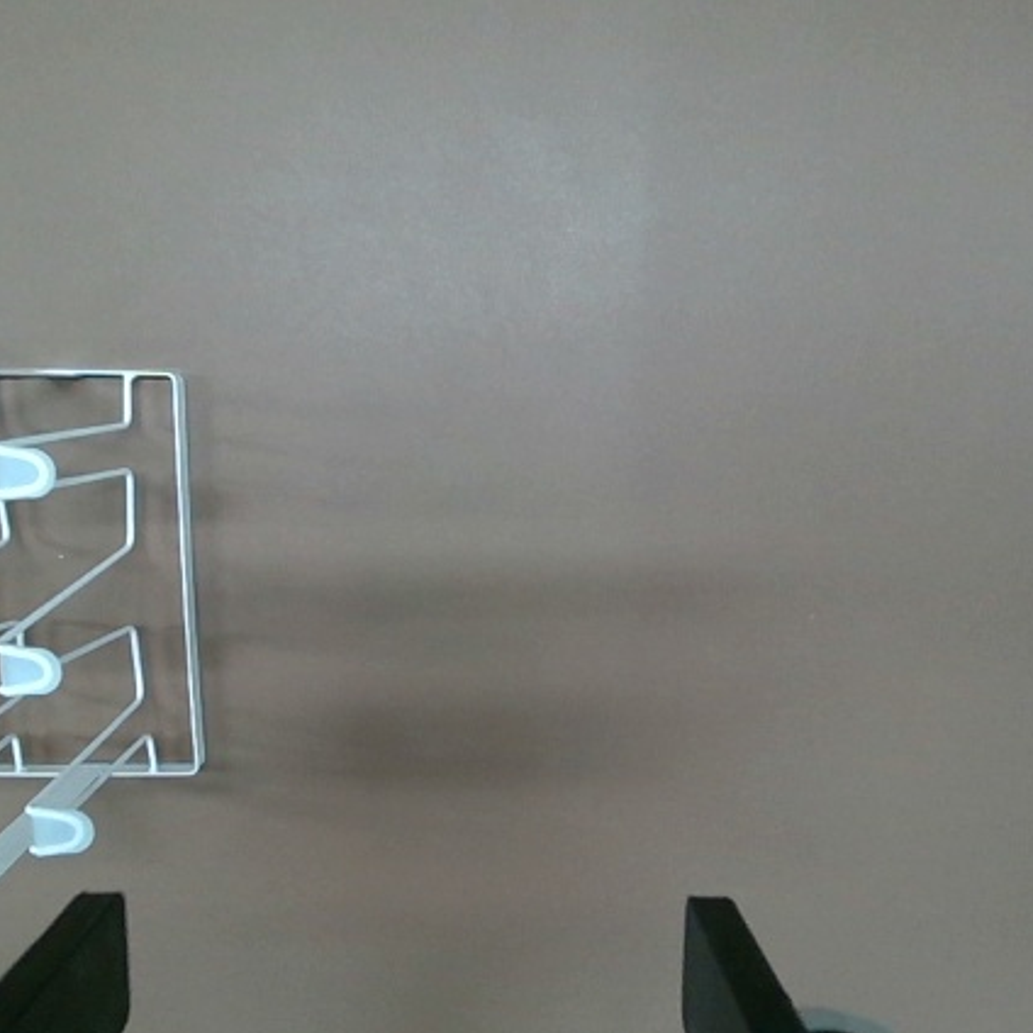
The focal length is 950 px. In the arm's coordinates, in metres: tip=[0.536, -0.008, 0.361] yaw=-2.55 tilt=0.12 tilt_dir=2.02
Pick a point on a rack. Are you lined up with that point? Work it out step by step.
Rack: at (52, 602)
Going straight down, the gripper lands at: (463, 531)
Error right in the picture ≈ -0.216 m
Error up in the picture ≈ -0.029 m
Picture right, in the arm's axes = (cos(yaw), sin(yaw)) = (cos(-2.55), sin(-2.55)) = (-0.830, -0.558)
Picture up, in the arm's axes = (-sin(yaw), cos(yaw)) = (0.558, -0.830)
Move = error right × picture right + error up × picture up = -0.216 × (-0.830, -0.558) + (-0.029) × (0.558, -0.830) = (0.163, 0.145) m
Goal = tip + move = (0.536, -0.008) + (0.163, 0.145) = (0.699, 0.137) m
Length of the move = √(0.163² + 0.145²) = 0.218 m
Lined up (within 0.02 m)? 0.218 ≥ 0.02, so no
